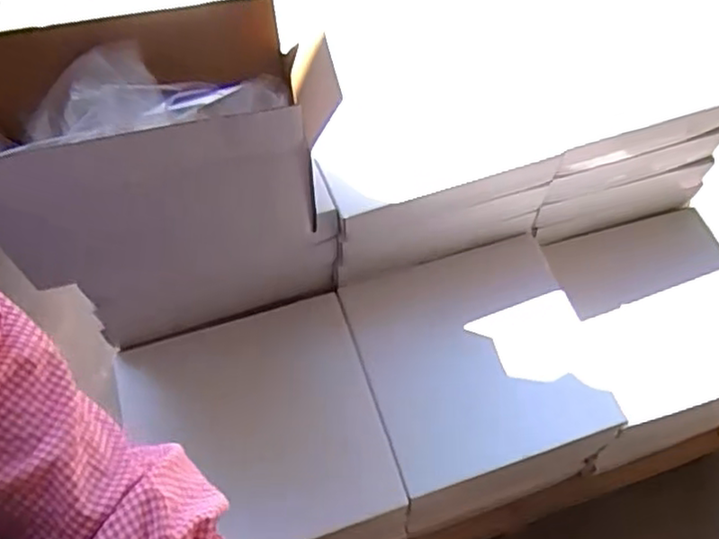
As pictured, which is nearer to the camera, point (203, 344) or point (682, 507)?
point (203, 344)

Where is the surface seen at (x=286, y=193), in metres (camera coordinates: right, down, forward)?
(-0.081, -0.086, 0.766)

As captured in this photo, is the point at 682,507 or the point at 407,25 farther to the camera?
the point at 682,507

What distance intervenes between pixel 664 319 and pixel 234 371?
2.124ft

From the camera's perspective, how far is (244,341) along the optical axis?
37.52 inches

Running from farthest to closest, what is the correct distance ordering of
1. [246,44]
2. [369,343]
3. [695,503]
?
[695,503], [369,343], [246,44]

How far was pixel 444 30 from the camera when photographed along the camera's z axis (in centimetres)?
78.6

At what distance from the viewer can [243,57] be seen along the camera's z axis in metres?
0.76

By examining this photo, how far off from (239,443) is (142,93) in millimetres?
471

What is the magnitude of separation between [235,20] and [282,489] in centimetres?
56.0

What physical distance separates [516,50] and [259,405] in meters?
0.57

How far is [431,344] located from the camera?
953 millimetres

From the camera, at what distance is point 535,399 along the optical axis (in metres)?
0.93

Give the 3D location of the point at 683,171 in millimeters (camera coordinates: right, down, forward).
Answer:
(530, -161, 1091)

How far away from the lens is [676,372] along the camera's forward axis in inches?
39.60

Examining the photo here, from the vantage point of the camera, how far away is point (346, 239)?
0.88 m

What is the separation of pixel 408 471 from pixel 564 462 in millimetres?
339

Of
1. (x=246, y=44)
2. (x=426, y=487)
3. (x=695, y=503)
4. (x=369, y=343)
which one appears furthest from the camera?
(x=695, y=503)

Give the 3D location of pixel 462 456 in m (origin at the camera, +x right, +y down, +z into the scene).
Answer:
(0.132, 0.240, 0.873)

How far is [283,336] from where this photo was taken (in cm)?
94.8

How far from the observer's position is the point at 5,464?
0.34 meters

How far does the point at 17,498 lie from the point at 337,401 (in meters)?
0.59

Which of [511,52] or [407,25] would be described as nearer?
[407,25]
